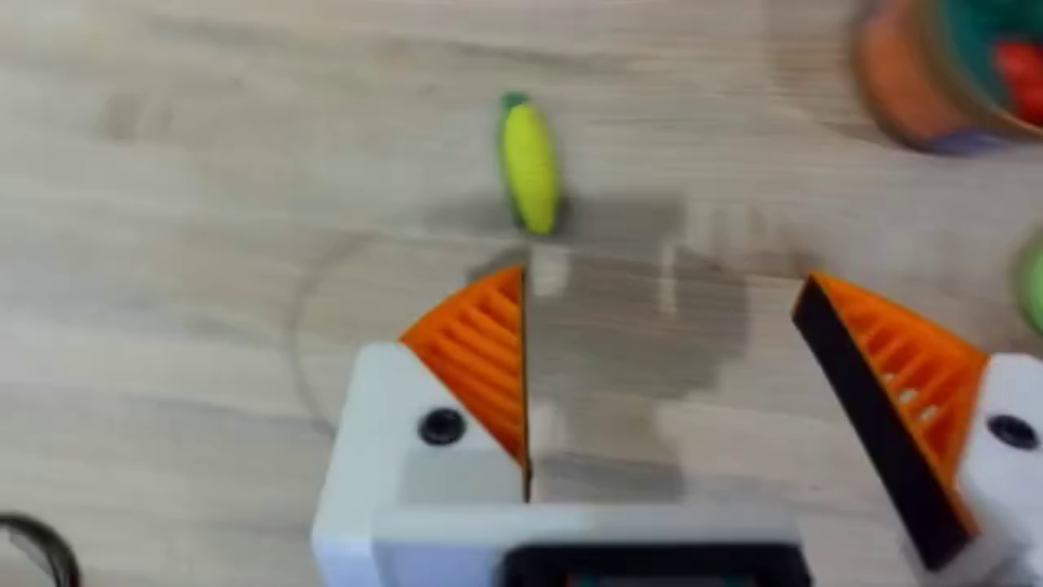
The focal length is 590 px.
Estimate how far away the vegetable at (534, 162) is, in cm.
39.7
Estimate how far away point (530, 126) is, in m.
0.39
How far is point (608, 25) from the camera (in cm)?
43.8
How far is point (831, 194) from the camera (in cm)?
41.7
